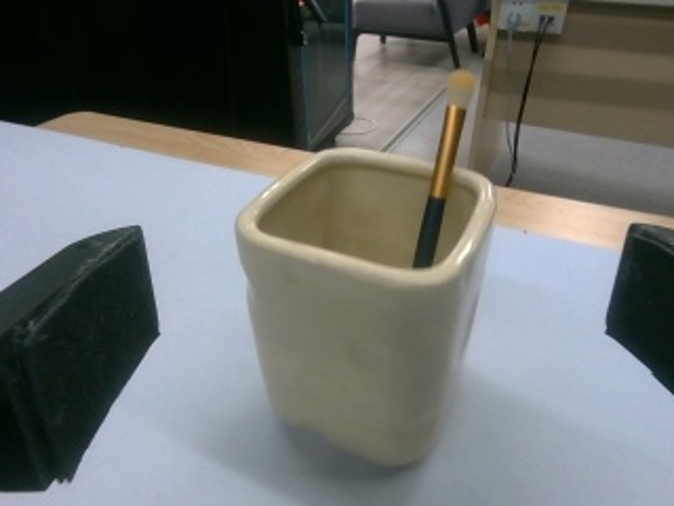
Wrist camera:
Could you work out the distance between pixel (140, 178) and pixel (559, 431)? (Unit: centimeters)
38.6cm
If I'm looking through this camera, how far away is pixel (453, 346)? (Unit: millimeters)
166mm
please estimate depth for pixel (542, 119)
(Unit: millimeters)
1387mm
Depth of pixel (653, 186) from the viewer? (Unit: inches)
70.3in
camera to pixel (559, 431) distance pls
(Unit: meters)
0.210m
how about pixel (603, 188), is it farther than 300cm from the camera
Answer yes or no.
no
